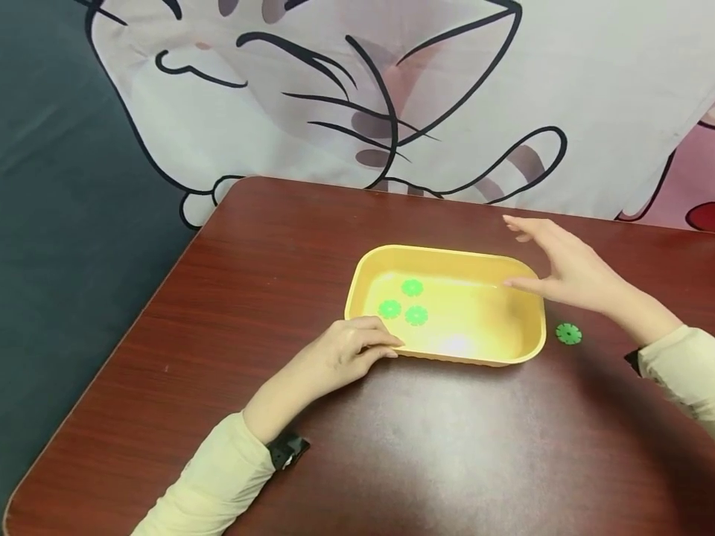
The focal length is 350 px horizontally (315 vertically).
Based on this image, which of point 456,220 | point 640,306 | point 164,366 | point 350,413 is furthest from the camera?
point 456,220

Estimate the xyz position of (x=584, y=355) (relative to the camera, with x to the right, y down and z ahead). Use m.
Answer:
(0.302, 0.130, 0.425)

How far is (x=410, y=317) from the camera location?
1.585ft

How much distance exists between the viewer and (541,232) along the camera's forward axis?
1.148 feet

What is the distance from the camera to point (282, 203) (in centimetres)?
65.6

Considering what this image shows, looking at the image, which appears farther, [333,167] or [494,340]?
[333,167]

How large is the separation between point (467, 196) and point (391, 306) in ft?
0.889

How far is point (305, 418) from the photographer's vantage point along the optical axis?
1.420ft

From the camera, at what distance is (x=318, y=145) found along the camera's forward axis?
59.3cm

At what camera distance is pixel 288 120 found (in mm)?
571

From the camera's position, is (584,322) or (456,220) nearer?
(584,322)

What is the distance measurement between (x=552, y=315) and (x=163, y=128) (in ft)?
2.146

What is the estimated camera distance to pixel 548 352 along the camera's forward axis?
1.422ft

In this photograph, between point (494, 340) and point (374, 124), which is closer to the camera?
point (494, 340)

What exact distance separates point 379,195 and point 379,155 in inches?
3.64

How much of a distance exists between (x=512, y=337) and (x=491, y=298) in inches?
2.72

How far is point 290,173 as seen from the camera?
2.169ft

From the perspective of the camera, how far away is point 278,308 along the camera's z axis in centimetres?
53.2

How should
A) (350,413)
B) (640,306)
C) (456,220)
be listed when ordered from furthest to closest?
(456,220), (350,413), (640,306)

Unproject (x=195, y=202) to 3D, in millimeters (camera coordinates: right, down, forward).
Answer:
(-263, -120, 617)

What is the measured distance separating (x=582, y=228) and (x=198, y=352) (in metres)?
0.641

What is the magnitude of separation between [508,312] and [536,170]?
25.4 cm

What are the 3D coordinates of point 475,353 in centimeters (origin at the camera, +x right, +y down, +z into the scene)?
(15.4, 12.4, 43.6)
